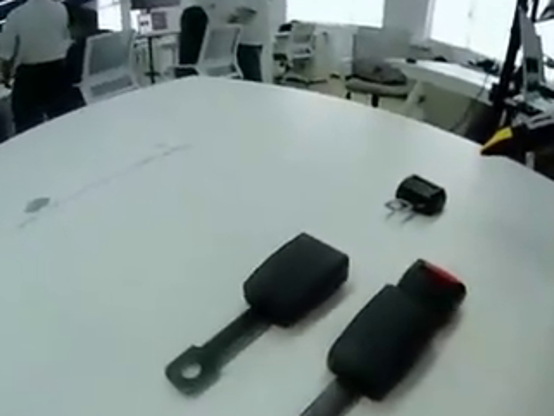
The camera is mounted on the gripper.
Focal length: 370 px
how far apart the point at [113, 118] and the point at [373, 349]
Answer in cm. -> 70.2 centimetres
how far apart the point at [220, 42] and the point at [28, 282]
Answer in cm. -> 239.1 centimetres
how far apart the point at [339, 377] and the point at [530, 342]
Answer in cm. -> 17.7 centimetres
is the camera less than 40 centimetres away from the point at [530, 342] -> yes
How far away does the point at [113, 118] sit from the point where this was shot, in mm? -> 707 millimetres
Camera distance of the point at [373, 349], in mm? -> 205 millimetres
